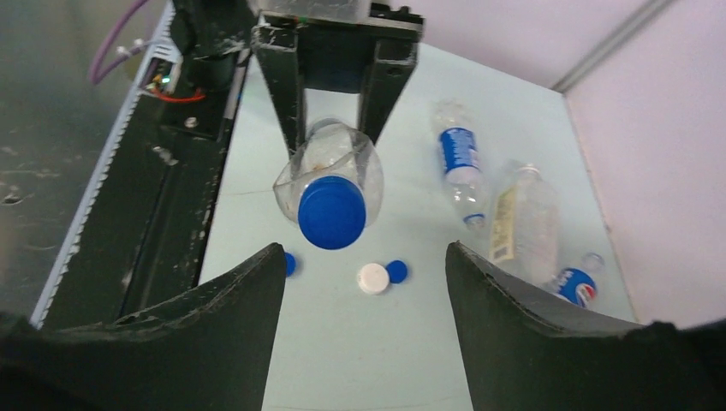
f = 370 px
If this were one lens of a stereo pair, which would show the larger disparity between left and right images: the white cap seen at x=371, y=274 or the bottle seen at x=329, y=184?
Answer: the bottle
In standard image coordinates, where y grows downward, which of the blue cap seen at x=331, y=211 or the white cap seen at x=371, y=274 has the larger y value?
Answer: the white cap
